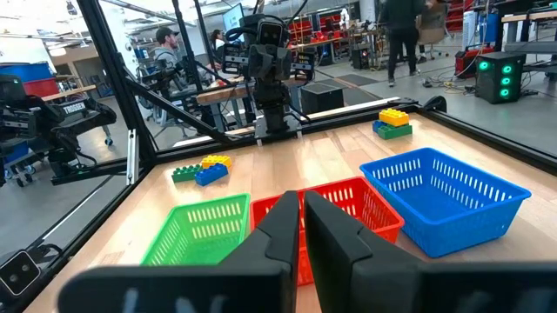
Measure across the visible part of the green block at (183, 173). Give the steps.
True size: about 6.5 cm
Edge pixels: (171, 176), (199, 170)
Size in the image = sqrt((199 - 171)^2 + (176 - 170)^2) = 29 px
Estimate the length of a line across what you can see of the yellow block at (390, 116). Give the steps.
True size: about 6.3 cm
Edge pixels: (379, 114), (408, 121)
Size in the image = sqrt((408 - 379)^2 + (121 - 114)^2) = 30 px
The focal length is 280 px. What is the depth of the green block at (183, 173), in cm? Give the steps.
Distance from the camera = focal length * true size / size in the image = 280 * 6.5 / 29 = 62.8 cm
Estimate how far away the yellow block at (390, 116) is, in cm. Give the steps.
Distance from the camera = focal length * true size / size in the image = 280 * 6.3 / 30 = 58.8 cm
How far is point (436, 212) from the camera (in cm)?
35.4
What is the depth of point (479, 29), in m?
3.826
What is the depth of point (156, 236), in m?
0.332
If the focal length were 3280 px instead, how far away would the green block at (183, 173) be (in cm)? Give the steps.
Distance from the camera = focal length * true size / size in the image = 3280 * 6.5 / 29 = 735.2 cm
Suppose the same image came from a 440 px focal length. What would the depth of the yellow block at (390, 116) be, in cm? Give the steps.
Distance from the camera = focal length * true size / size in the image = 440 * 6.3 / 30 = 92.4 cm
